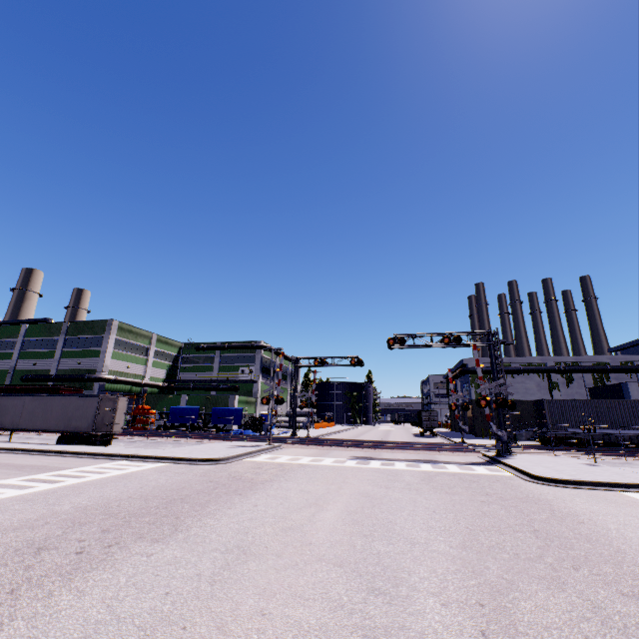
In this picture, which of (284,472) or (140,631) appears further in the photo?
(284,472)

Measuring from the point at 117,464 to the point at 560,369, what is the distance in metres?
49.3

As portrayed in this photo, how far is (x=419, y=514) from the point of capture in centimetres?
901

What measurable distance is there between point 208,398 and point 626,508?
46.4m

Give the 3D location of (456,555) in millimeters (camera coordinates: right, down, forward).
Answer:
(2739, 4712, 6375)

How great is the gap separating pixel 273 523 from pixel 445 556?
13.3 feet

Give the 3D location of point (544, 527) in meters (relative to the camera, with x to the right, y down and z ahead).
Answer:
(5.74, 5.31, 8.15)

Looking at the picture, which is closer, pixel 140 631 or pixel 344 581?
pixel 140 631

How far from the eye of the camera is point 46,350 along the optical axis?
47.2 m

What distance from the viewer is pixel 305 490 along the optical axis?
37.9 ft

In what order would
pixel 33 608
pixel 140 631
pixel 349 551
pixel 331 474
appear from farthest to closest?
pixel 331 474
pixel 349 551
pixel 33 608
pixel 140 631

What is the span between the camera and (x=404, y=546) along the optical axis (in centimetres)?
676

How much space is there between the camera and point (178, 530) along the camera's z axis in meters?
7.39

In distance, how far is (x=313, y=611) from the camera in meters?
4.46

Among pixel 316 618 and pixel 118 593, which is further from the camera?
pixel 118 593

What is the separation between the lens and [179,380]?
2169 inches

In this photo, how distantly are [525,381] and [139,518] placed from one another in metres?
48.9

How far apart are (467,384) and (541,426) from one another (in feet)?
69.9

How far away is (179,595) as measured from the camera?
4773 mm

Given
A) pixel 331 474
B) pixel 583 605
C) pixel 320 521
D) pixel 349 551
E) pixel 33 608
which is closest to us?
pixel 33 608

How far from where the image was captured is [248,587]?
504 cm

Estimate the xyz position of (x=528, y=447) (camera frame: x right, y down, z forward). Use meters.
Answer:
(17.71, 10.86, 27.05)

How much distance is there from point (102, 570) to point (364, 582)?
4.47 metres
